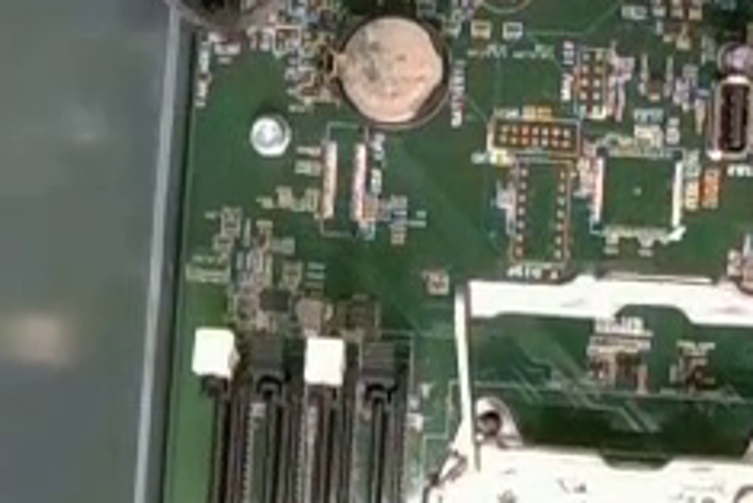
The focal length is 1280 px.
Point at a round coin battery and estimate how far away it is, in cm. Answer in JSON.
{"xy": [392, 65], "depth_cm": 24.2}
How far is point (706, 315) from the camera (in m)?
0.244
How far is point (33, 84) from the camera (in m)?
0.189
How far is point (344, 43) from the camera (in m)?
0.243
